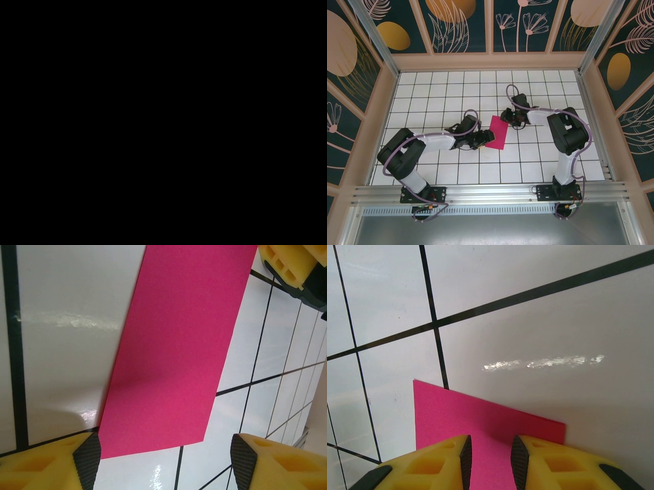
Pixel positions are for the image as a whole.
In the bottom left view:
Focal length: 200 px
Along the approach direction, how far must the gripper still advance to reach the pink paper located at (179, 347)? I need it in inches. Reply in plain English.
Moving straight along its axis, the tool tip reaches the level of the pink paper located at (179, 347) after 2 in.
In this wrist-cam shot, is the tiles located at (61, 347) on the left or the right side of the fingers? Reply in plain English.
To grasp the tiles located at (61, 347), the jaws have to slide left.
